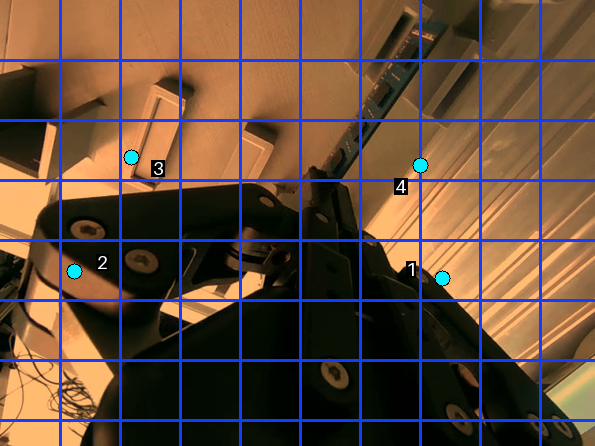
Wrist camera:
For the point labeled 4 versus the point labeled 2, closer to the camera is the point labeled 2.
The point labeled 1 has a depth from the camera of 253 millimeters.
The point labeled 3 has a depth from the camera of 192 millimeters.
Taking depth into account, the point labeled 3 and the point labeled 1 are 210 millimeters apart.
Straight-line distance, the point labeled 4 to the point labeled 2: 185 millimeters.
